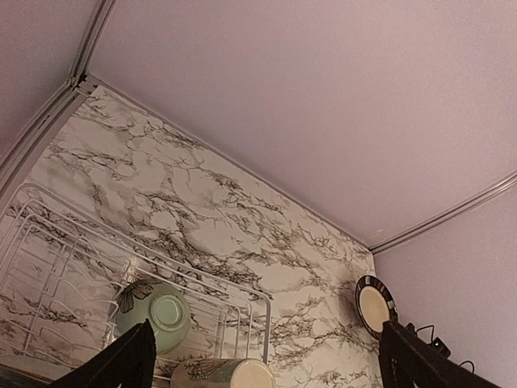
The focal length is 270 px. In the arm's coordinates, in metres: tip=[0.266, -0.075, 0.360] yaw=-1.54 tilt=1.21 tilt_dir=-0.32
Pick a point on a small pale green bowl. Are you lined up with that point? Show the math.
Small pale green bowl: at (151, 299)
Going straight down, the gripper lands at: (100, 347)
Offset right in the image ≈ 0.044 m
Offset up in the image ≈ 0.077 m
Image right, in the arm's axes = (cos(yaw), sin(yaw)) = (cos(-1.54), sin(-1.54)) = (0.031, -1.000)
Image up, in the arm's axes = (-sin(yaw), cos(yaw)) = (1.000, 0.031)
Move = offset right × image right + offset up × image up = 0.044 × (0.031, -1.000) + 0.077 × (1.000, 0.031) = (0.078, -0.042) m
New position = tip + move = (0.266, -0.075) + (0.078, -0.042) = (0.344, -0.117) m
Length of the move = √(0.078² + (-0.042)²) = 0.089 m
Lined up (within 0.02 m)? 0.089 ≥ 0.02, so no
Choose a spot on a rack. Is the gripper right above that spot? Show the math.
Rack: at (67, 264)
Going straight down, the gripper lands at: (100, 347)
Offset right in the image ≈ -0.078 m
Offset up in the image ≈ 0.106 m
Image right, in the arm's axes = (cos(yaw), sin(yaw)) = (cos(-1.54), sin(-1.54)) = (0.031, -1.000)
Image up, in the arm's axes = (-sin(yaw), cos(yaw)) = (1.000, 0.031)
Move = offset right × image right + offset up × image up = -0.078 × (0.031, -1.000) + 0.106 × (1.000, 0.031) = (0.104, 0.081) m
New position = tip + move = (0.266, -0.075) + (0.104, 0.081) = (0.370, 0.006) m
Length of the move = √(0.104² + 0.081²) = 0.132 m
Lined up (within 0.02 m)? 0.132 ≥ 0.02, so no
